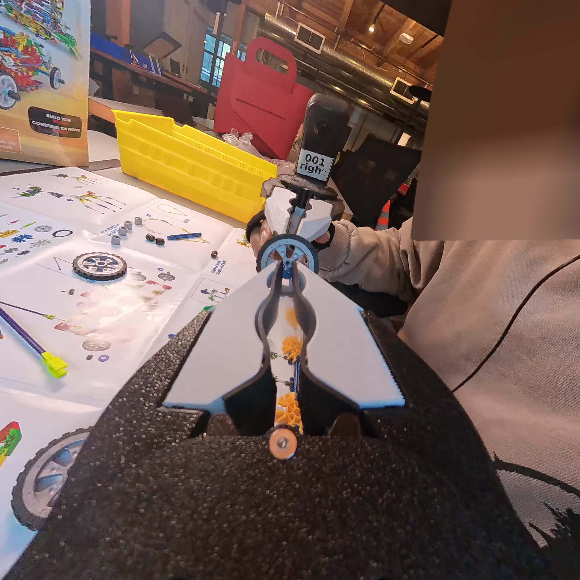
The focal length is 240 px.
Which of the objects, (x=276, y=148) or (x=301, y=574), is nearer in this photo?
(x=301, y=574)

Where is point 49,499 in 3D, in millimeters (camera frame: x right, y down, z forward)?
(-119, 103, 120)

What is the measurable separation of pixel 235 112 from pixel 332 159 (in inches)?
33.55

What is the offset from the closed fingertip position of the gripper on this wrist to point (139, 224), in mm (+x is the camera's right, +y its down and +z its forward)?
(-219, -81, 202)

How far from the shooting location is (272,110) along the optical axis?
0.904 meters

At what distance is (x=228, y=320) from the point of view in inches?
3.61

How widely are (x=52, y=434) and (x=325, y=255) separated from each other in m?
0.338

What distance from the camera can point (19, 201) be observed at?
0.965 ft

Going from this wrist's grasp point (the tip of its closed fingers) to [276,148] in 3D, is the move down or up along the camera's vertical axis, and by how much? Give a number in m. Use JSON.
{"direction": "up", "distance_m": 0.551}

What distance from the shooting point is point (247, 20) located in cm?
461.6

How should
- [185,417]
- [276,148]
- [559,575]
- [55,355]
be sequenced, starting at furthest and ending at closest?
1. [276,148]
2. [55,355]
3. [559,575]
4. [185,417]

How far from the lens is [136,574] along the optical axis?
0.120ft

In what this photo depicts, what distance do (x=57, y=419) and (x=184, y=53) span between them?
5707mm

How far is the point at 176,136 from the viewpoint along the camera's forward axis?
607 millimetres

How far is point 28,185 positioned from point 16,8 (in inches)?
8.25

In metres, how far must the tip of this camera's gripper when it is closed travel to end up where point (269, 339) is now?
0.142

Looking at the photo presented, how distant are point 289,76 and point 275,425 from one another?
42.51 inches

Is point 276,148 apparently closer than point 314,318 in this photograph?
No

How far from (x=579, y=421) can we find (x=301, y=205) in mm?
264

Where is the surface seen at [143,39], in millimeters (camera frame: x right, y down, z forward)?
(-1900, -3243, 3153)

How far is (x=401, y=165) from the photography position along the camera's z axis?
44.03 inches

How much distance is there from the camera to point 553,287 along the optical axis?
0.172m

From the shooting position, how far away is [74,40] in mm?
346

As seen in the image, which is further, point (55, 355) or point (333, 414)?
point (55, 355)

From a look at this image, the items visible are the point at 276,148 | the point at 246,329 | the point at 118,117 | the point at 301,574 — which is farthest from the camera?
the point at 276,148

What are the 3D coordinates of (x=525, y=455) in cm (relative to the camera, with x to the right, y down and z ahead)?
(14.6, 10.3, 15.1)

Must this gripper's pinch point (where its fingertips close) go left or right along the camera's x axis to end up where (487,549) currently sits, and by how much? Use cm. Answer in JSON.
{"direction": "right", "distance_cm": 3.2}
